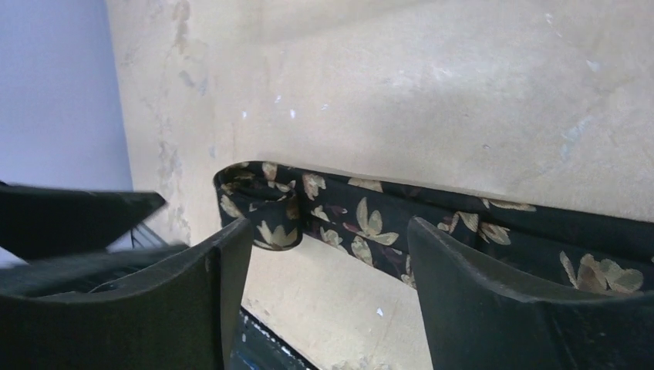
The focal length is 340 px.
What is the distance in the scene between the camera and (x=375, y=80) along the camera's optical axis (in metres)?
0.206

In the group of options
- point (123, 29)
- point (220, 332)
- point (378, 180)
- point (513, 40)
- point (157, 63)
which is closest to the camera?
point (220, 332)

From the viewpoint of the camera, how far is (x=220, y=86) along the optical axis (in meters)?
0.337

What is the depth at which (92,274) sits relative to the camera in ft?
0.444

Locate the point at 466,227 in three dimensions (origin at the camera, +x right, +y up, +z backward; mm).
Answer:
(66, -18, -166)

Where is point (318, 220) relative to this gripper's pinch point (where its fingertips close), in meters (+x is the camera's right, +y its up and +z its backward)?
(-0.009, -0.007, -0.099)

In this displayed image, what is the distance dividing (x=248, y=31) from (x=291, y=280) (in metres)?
0.225

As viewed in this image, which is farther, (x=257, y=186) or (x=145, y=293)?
(x=257, y=186)

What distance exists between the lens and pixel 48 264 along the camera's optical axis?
135mm

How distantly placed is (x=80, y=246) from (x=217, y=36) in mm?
222

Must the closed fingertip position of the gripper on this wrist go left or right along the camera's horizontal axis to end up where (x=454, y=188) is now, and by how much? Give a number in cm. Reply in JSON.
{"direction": "right", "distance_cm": 6.8}

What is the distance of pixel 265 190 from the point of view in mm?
279

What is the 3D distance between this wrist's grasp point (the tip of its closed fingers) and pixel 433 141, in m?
0.081

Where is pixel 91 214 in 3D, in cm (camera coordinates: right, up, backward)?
(-14.9, -1.5, -20.4)

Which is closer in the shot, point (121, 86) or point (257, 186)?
point (257, 186)

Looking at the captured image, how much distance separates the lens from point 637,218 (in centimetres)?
13.2

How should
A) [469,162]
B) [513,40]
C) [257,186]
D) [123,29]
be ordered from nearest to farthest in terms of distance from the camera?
[513,40] → [469,162] → [257,186] → [123,29]

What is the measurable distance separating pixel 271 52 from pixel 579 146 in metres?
0.223

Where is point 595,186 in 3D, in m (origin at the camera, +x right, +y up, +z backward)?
(0.110, 0.002, -0.139)

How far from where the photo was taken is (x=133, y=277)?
8.2 centimetres

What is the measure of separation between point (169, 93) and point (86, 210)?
0.273 m

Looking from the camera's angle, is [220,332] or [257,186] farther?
[257,186]

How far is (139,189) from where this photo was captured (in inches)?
23.84

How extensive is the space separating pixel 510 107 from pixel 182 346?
16.1cm

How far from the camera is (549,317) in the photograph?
5.4cm

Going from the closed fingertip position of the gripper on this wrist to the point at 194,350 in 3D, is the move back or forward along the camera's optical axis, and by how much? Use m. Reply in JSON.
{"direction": "back", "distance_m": 0.061}

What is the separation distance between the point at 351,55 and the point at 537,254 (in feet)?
0.511
